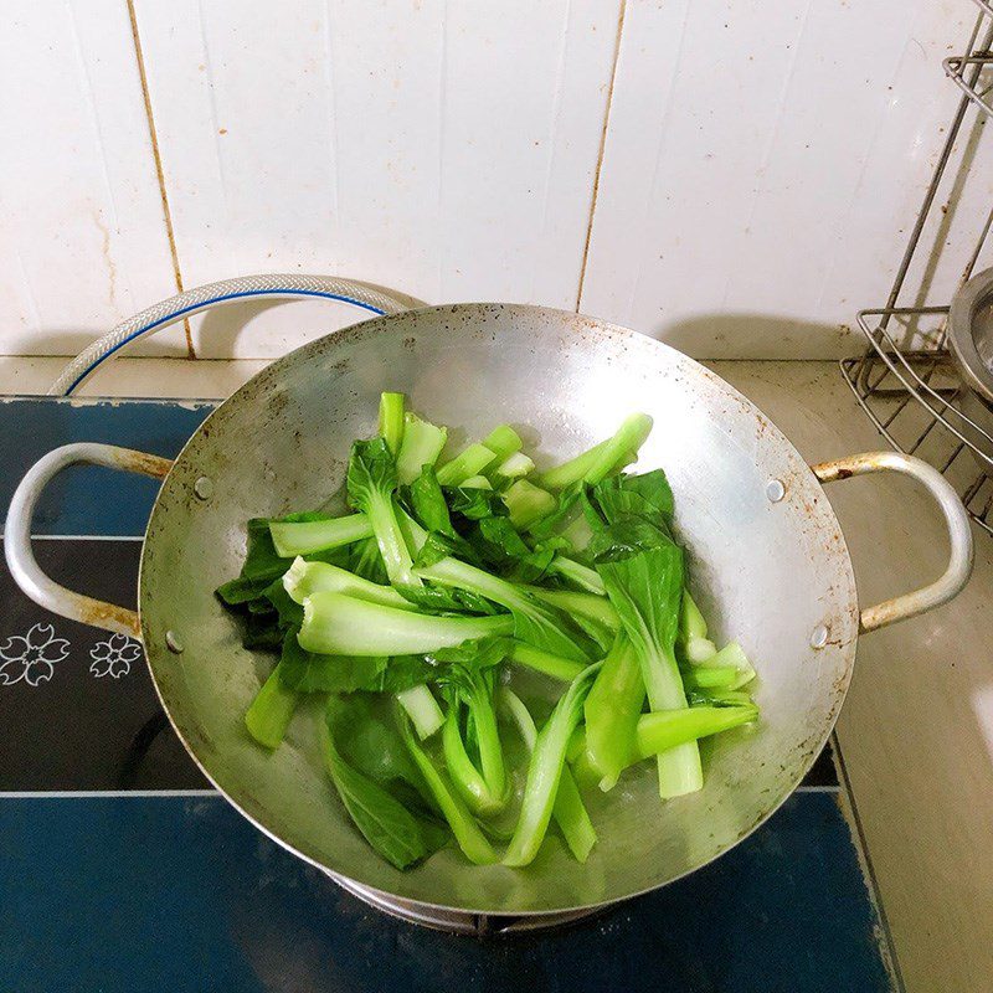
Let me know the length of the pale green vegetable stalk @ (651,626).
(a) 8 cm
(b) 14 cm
b
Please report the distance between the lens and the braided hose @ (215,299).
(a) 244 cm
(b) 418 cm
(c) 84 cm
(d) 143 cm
c
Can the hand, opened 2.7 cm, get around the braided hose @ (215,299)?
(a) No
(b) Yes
b
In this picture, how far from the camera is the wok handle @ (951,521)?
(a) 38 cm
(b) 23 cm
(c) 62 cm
c
